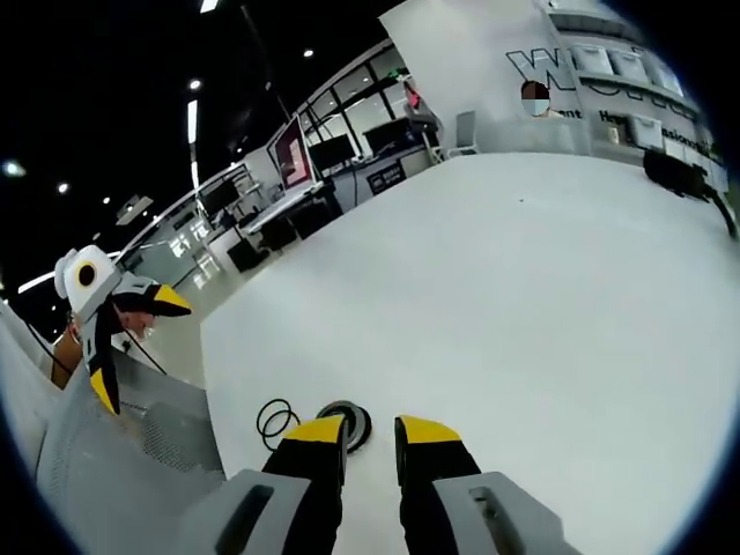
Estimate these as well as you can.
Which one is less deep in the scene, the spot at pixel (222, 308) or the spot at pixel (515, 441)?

Going with the spot at pixel (515, 441).

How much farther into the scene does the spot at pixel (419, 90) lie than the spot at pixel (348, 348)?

by 139.9cm

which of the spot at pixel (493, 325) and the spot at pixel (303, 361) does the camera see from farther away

The spot at pixel (303, 361), by depth.

